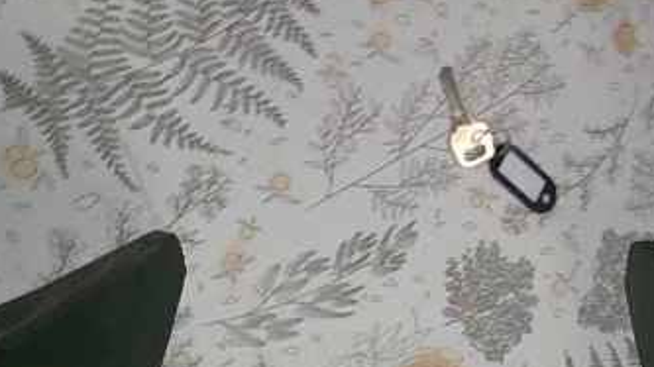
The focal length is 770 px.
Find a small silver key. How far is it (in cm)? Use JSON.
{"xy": [474, 146], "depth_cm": 40.2}
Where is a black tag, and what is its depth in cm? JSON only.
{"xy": [517, 173], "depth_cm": 41.3}
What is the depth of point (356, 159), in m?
0.371
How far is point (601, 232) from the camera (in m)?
0.441
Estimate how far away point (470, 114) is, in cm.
40.4
